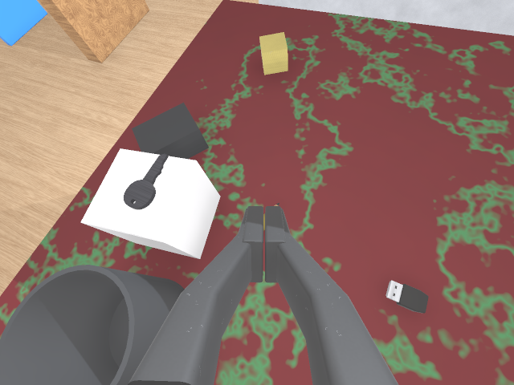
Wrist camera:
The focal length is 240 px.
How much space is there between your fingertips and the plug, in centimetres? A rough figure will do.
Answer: Roughly 14 centimeters
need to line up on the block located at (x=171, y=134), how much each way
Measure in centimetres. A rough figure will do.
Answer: Left 10 centimeters, up 3 centimeters
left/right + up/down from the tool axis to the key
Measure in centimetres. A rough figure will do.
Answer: Left 9 centimeters, up 1 centimeter
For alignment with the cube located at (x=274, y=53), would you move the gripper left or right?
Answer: Right
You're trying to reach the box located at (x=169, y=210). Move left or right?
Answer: Left
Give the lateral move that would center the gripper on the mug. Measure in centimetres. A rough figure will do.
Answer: Left 14 centimeters
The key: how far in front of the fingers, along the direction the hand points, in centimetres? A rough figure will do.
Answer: Roughly 4 centimeters
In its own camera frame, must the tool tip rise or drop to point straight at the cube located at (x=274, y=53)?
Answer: Up
